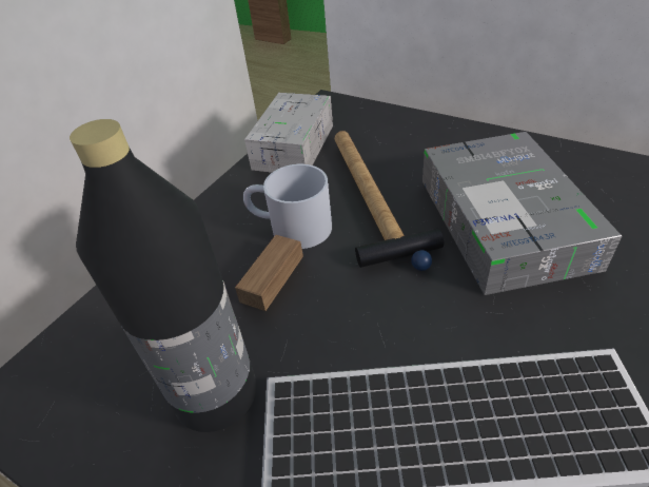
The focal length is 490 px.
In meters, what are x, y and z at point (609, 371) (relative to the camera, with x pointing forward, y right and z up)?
(0.482, 0.281, -0.126)

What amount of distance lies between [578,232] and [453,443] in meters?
0.284

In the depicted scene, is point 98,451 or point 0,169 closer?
point 98,451

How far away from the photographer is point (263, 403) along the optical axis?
505 mm

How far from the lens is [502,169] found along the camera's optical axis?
65.6 centimetres

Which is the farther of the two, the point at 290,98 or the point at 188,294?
the point at 290,98

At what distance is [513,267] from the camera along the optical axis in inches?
21.81

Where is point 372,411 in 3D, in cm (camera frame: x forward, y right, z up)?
(47.3, 4.6, -16.1)

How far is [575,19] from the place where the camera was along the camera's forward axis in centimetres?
73.4

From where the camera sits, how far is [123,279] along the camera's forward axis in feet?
1.092

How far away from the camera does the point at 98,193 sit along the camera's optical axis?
1.029ft

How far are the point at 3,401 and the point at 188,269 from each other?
34.0 cm

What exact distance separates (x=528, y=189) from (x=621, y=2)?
1.057 ft

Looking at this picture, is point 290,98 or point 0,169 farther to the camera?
point 290,98

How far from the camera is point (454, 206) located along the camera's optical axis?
0.625m

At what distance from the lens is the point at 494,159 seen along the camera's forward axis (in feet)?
2.206

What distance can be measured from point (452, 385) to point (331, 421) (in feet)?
0.405
